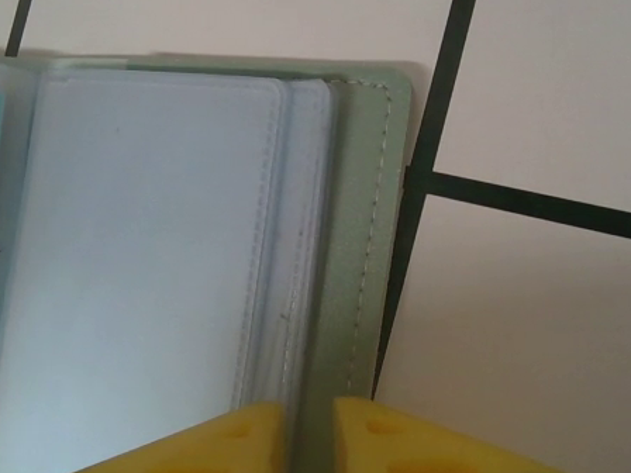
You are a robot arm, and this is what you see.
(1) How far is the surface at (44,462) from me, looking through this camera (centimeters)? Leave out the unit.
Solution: 10.6
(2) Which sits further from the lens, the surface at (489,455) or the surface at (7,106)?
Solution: surface at (7,106)
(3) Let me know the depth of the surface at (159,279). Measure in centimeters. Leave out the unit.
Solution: 10.0
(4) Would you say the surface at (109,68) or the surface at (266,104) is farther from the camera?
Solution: surface at (109,68)
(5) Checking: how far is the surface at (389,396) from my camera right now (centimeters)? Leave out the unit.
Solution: 9.6
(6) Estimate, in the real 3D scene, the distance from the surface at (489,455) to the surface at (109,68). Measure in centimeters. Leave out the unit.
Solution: 10.3
